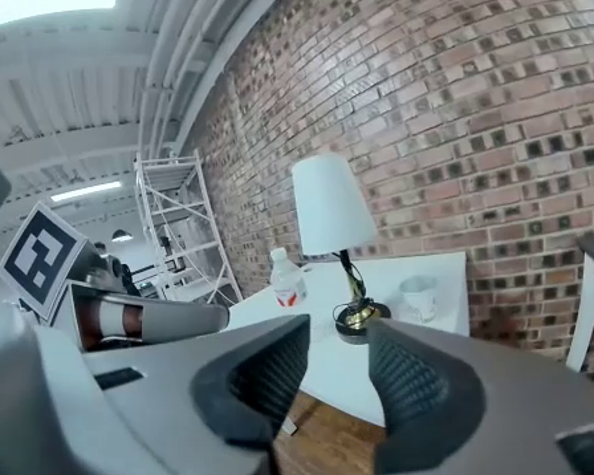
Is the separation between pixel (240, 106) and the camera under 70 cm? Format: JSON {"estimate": false}
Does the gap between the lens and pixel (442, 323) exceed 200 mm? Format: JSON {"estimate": true}
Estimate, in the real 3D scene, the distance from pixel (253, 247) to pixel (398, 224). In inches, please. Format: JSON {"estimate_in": 46.3}
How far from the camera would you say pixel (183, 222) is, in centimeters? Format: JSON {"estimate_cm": 295.7}
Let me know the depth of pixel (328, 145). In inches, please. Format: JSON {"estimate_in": 32.5}
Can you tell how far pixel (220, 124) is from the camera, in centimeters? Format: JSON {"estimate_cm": 151.2}
